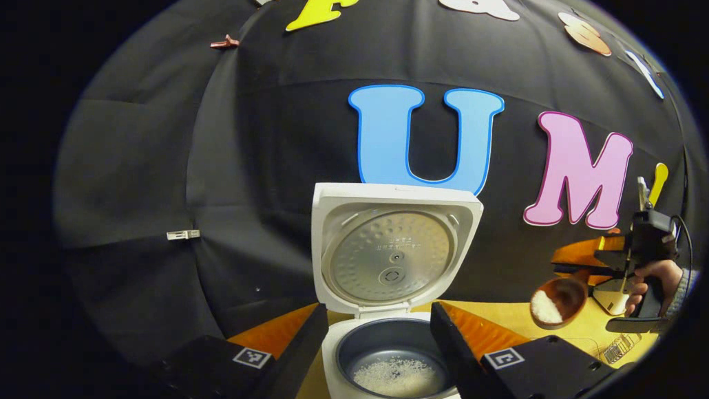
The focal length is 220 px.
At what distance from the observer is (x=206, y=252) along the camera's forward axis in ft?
1.702

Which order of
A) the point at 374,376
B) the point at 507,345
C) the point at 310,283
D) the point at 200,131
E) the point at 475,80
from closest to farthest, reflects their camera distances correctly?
the point at 507,345
the point at 374,376
the point at 475,80
the point at 200,131
the point at 310,283

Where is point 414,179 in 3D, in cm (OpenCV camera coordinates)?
(12.7, -5.0, 45.4)

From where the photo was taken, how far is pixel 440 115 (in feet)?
1.333

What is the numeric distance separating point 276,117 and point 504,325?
901 mm

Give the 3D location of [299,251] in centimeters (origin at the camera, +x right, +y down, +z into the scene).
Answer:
(-16.5, 17.2, 62.6)

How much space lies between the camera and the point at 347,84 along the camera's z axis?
17.57 inches

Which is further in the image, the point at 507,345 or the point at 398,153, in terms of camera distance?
the point at 398,153

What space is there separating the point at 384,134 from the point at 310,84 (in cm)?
24.1

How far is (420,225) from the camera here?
0.284m

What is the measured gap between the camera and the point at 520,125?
34.4cm

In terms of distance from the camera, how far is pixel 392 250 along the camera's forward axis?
0.294 meters

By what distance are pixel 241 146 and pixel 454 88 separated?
0.568 metres

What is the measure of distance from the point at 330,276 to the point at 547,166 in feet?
1.637

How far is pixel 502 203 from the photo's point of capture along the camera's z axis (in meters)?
0.409

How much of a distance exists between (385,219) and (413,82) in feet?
1.164

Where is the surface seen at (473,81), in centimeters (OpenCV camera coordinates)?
(24.3, -29.3, 35.8)

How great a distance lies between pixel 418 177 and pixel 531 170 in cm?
25.9

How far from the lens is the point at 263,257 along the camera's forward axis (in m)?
0.618

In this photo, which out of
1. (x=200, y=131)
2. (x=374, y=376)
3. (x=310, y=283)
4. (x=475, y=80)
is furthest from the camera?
(x=310, y=283)

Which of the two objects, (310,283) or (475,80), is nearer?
(475,80)

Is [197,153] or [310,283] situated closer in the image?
[197,153]

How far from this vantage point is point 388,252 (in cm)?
29.4
